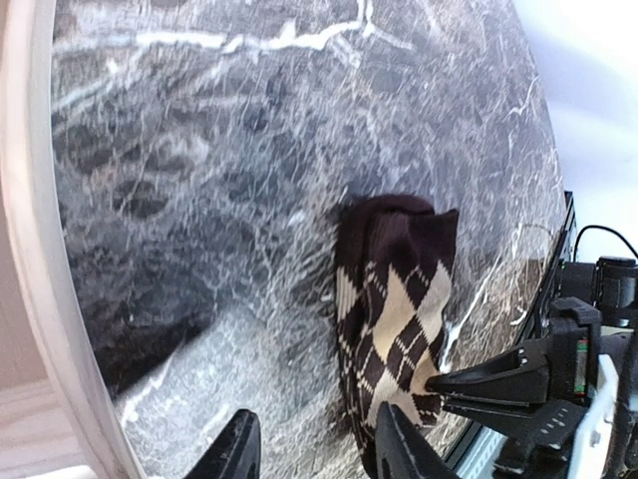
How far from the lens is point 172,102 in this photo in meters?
0.114

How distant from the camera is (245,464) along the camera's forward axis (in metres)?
0.070

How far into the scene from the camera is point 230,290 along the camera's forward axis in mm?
131

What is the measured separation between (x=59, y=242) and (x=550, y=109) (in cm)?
65.7

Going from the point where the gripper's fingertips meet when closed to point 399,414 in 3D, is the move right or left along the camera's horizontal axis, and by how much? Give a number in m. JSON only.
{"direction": "right", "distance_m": 0.021}

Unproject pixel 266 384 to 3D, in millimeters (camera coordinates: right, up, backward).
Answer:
(-20, -64, -142)

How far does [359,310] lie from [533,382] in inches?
3.95

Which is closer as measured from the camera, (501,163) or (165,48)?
(165,48)

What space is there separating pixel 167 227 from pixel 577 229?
28.45 inches

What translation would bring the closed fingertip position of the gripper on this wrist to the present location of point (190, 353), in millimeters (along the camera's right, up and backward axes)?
(-48, 8, -31)

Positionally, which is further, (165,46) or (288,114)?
(288,114)

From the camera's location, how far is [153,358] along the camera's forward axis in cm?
11.3

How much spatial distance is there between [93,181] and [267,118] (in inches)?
2.95

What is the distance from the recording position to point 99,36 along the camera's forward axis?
0.093 meters

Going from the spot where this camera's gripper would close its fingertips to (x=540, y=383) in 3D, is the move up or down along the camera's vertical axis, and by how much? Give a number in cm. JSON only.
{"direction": "down", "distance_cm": 2.0}

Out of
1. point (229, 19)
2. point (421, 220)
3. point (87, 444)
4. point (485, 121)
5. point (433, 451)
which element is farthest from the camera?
point (485, 121)

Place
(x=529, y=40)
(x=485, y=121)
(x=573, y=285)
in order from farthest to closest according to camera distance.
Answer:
1. (x=529, y=40)
2. (x=573, y=285)
3. (x=485, y=121)

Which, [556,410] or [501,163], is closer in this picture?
[556,410]

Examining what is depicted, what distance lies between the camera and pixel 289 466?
0.151 meters

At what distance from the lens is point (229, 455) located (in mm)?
63

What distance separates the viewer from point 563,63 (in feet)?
1.302

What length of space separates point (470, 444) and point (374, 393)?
0.212m

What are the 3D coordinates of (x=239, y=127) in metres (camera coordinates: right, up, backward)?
(-0.029, 0.046, -0.131)

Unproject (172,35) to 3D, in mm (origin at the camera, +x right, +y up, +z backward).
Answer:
(-54, 80, -110)

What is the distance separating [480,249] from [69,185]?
275mm

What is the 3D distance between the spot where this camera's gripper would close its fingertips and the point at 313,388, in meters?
0.070

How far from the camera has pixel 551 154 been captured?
413mm
